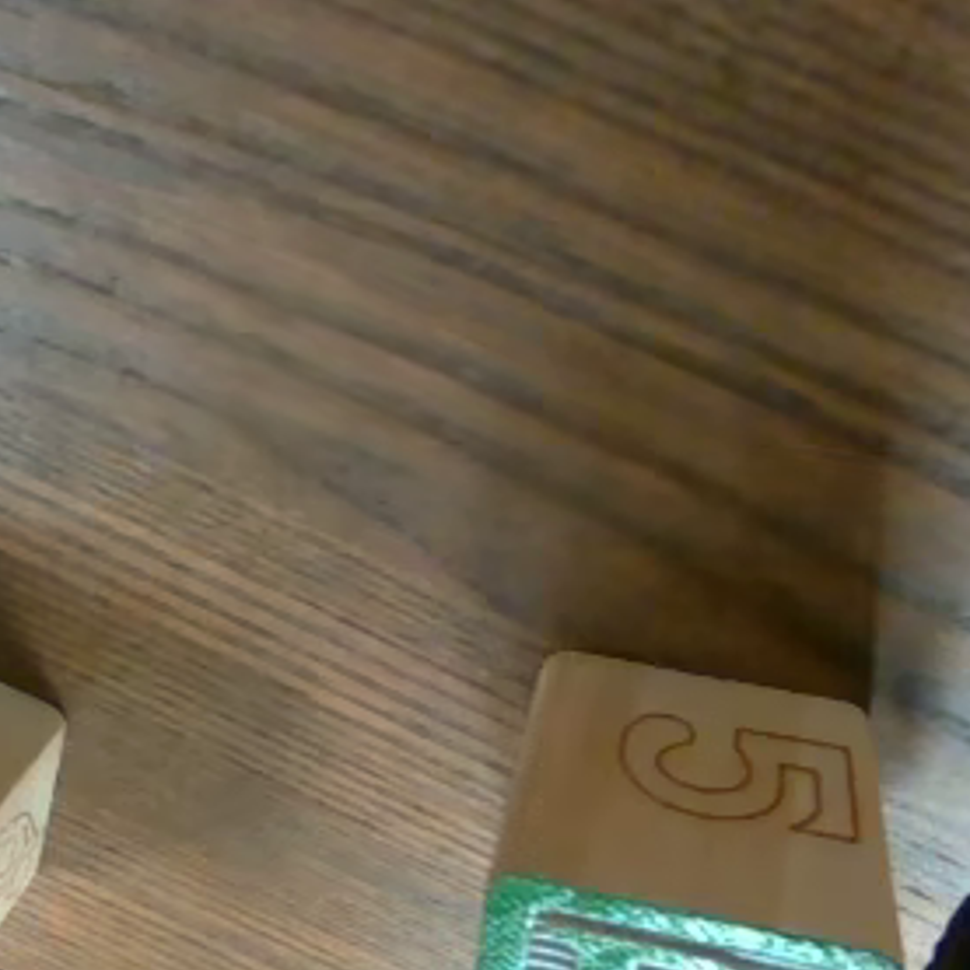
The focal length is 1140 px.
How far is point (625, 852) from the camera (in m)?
0.087
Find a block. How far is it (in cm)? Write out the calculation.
Location: (691, 961)
Opposite edges: (493, 871), (903, 966)
Size in pixels = √((903 - 493)² + (966 - 871)²) = 421 px
True size ≈ 3.0 cm
Distance = focal length · true size / size in pixels = 1140 · 3.0 / 421 = 8.1 cm
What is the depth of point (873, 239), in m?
0.082
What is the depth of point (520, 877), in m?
0.085
